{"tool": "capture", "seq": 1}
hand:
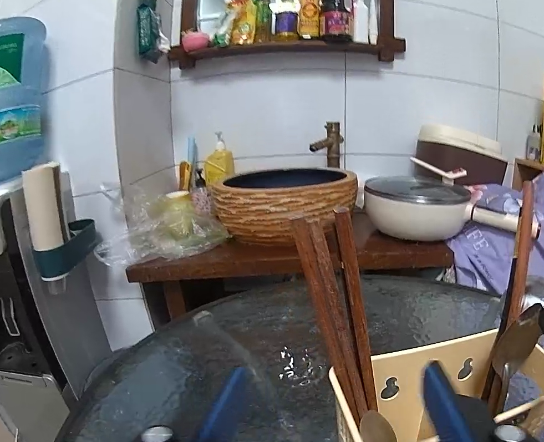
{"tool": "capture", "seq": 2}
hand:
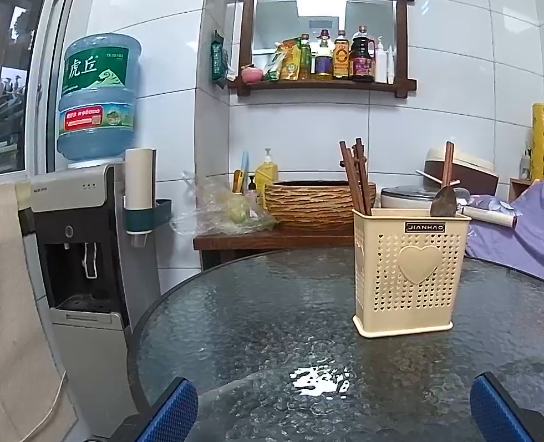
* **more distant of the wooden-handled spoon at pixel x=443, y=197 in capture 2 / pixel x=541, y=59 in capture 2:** pixel x=541, y=59 in capture 2
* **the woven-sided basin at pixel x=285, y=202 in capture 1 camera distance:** 75.2 cm
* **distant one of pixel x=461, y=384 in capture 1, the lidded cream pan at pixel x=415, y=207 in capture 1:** the lidded cream pan at pixel x=415, y=207 in capture 1
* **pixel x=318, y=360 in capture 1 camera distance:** 41.3 cm
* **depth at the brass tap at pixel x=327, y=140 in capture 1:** 102.9 cm
